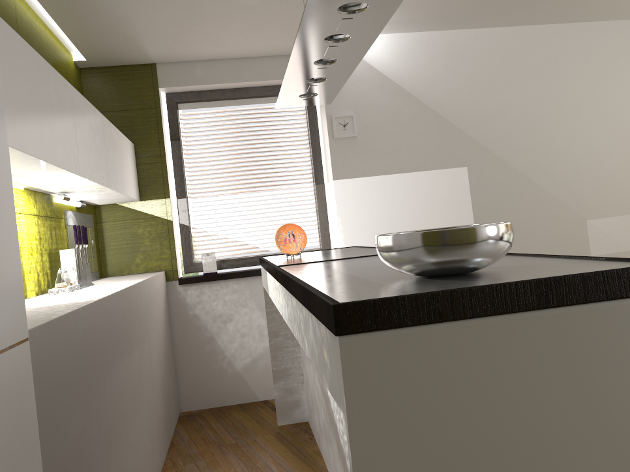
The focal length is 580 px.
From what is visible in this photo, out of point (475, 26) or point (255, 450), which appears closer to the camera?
point (255, 450)

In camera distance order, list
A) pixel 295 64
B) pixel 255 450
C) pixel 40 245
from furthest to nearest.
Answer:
pixel 255 450 > pixel 40 245 > pixel 295 64

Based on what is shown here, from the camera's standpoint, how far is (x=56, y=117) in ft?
7.85

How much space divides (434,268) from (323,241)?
11.5 feet

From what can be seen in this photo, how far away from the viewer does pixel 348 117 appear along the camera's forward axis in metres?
4.48

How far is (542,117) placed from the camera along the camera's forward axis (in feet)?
15.5

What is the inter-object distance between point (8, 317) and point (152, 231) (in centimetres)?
309

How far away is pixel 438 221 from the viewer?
15.1 feet

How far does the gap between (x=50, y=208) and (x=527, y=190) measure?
3.53 meters

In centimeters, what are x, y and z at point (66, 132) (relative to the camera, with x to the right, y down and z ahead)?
(-109, -45, 253)

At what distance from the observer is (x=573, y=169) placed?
4.75 metres

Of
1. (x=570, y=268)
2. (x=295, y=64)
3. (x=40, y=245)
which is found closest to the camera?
(x=570, y=268)

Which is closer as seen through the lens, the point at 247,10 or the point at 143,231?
the point at 247,10

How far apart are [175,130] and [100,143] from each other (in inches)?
56.6

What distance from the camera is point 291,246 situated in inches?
127

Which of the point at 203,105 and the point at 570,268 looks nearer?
the point at 570,268

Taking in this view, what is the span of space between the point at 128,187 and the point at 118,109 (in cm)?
78

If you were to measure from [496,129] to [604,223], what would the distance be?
120 cm

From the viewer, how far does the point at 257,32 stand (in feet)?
13.0

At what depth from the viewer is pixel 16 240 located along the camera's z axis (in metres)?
1.46

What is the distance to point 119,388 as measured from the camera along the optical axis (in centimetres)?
244

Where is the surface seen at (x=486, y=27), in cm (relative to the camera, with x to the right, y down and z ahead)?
(139, -168, 465)

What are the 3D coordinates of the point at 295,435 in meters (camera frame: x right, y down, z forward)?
(-0.12, 1.25, 3.64)
